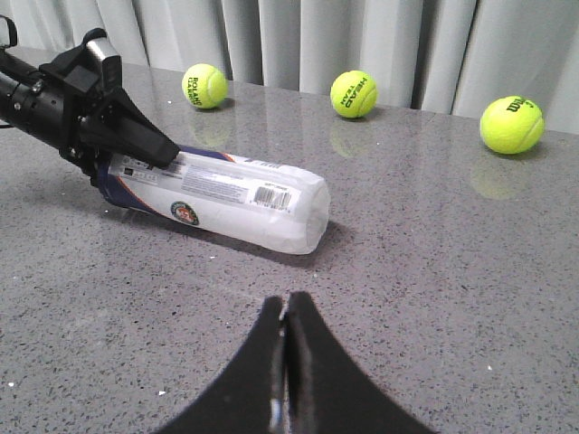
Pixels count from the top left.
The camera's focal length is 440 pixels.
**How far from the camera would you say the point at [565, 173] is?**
That's 49.7 cm.

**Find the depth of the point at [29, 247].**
Looks like 41.9 cm.

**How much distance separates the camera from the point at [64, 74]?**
36.7 cm or so.

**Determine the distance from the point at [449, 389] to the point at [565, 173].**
My estimate is 33.6 cm.

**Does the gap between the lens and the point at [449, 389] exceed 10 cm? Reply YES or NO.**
YES

